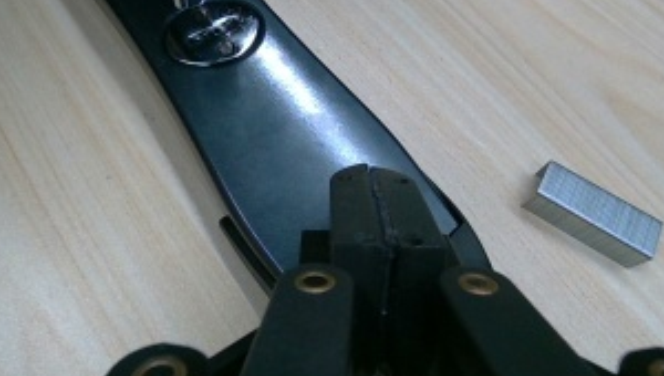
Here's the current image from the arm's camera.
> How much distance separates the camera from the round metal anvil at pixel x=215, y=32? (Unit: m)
0.133 m
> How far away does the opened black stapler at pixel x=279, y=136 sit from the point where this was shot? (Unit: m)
0.123 m
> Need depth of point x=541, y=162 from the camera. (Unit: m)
0.147 m
